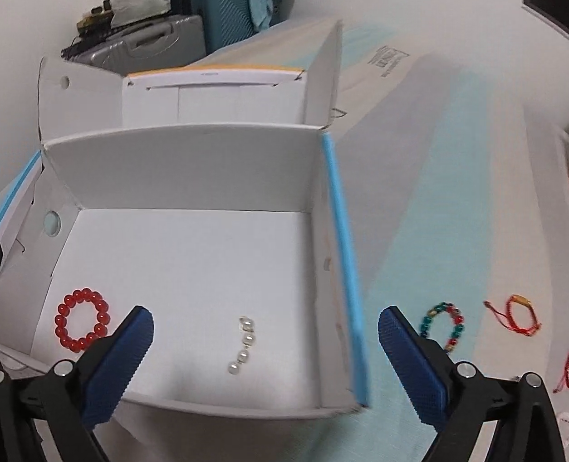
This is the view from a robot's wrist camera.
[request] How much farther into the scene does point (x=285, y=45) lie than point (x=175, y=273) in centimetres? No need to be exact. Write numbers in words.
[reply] Forty-nine centimetres.
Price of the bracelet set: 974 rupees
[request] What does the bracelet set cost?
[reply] The bracelet set costs 974 rupees.
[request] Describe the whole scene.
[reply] An open white box with blue edging sits on a striped surface, with a red beaded bracelet and a short row of pale beads inside it. To its right lie a multicoloured beaded bracelet and a red cord bracelet. Two dark gripper fingers with blue pads reach in from the bottom of the view.
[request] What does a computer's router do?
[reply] A router passes data between networks, such as between a home network and the internet.
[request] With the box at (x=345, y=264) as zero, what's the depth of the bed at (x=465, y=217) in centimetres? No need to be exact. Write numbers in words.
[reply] Nineteen centimetres.
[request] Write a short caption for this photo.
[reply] A robot gripper hovers over an open white box with beaded jewellery in and around it.
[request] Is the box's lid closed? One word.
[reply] No
